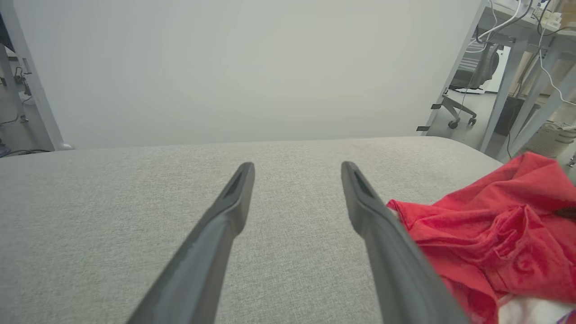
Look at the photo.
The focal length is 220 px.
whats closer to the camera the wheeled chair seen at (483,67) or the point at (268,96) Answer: point at (268,96)
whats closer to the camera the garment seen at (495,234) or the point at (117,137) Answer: garment seen at (495,234)
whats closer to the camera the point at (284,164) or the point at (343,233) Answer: point at (343,233)
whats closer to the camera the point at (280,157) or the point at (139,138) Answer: point at (280,157)
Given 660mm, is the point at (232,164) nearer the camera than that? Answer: yes
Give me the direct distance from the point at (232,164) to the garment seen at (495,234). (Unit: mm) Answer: 321
